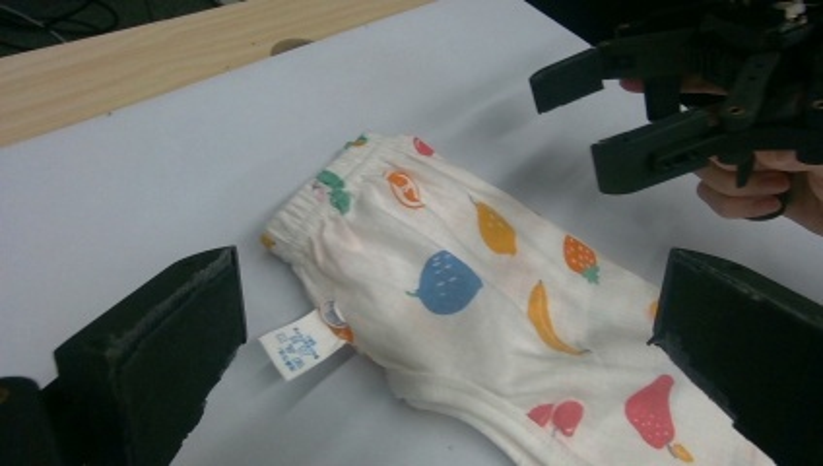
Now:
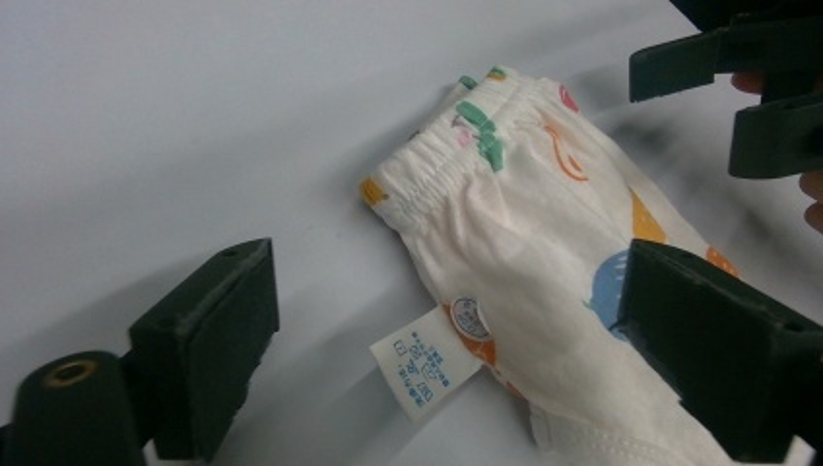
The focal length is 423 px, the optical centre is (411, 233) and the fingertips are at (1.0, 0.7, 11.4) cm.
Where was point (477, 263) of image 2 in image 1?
[333, 277]
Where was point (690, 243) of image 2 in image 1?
[543, 235]
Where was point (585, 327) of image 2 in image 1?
[405, 307]
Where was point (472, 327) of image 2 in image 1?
[335, 319]
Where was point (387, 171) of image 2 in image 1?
[271, 227]
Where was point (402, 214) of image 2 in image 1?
[287, 253]
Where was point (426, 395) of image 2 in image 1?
[298, 364]
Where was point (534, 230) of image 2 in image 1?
[378, 249]
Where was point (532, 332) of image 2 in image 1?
[371, 317]
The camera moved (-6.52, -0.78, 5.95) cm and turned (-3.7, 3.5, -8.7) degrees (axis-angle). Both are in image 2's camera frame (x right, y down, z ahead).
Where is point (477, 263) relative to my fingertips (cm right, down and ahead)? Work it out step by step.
Same point in image 1: (333, 277)
Lens distortion: small
With the camera's turn undone = (333, 277) rotated by (3.7, -3.5, 8.7) degrees = (303, 236)
Parallax in x = 303 − 477 = -174 px
Pixels from centre = 303 − 411 = -108 px
Depth = (focal length × move right − pixels from centre × move ahead) / parallax = (423 × (-6.52) − (-108) × 5.95) / (-174) = (-2757.96 − (-642.6)) / (-174) = -2115.36 / (-174) = 12.2 cm
Right of the camera = (x − centre x) × depth / focal length = (477 − 411) × 12.2 / 423 = 1.9 cm
Down from the camera = (y − centre y) × depth / focal length = (263 − 233) × 12.2 / 423 = 0.9 cm
From the fingertips = (right, down, depth) − fingertips = (1.9, 0.9, 12.2) − (1.0, 0.7, 11.4) = (0.9, 0.2, 0.8) cm
Would closing now pinch that exact spot? maybe
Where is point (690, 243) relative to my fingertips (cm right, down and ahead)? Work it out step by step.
Same point in image 1: (543, 235)
Lens distortion: small
With the camera's turn undone = (543, 235) rotated by (3.7, -3.5, 8.7) degrees = (516, 226)
Parallax in x = 516 − 690 = -174 px
Pixels from centre = 516 − 411 = 105 px
Depth = (focal length × move right − pixels from centre × move ahead) / parallax = (423 × (-6.52) − 105 × 5.95) / (-174) = (-2757.96 − 624.75) / (-174) = -3382.71 / (-174) = 19.4 cm
Right of the camera = (x − centre x) × depth / focal length = (690 − 411) × 19.4 / 423 = 12.8 cm
Down from the camera = (y − centre y) × depth / focal length = (243 − 233) × 19.4 / 423 = 0.5 cm
From the fingertips = (right, down, depth) − fingertips = (12.8, 0.5, 19.4) − (1.0, 0.7, 11.4) = (11.8, -0.2, 8.0) cm
Would closing now pinch that exact spot? no
